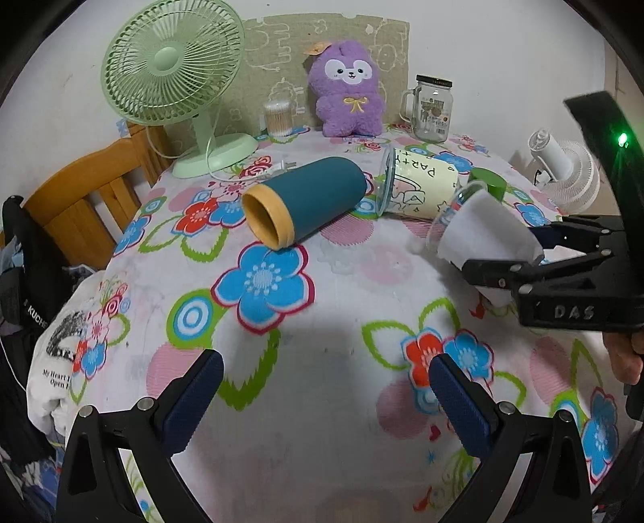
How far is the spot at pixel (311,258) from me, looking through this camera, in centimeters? The z-distance from the camera to the spot at pixel (311,258) is 20.9 centimeters.
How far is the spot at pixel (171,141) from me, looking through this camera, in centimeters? The z-distance from the camera to the spot at pixel (171,141) is 41.5 centimeters.
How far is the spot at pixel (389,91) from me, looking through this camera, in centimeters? The z-distance from the camera to the spot at pixel (389,91) is 42.9 centimeters.
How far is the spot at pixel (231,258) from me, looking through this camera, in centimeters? The z-distance from the camera to the spot at pixel (231,258) is 21.6 centimeters.
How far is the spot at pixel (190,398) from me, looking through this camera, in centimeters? The z-distance from the camera to the spot at pixel (190,398) is 7.4 centimeters.
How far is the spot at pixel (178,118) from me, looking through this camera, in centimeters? The z-distance from the camera to the spot at pixel (178,118) is 25.6 centimeters.
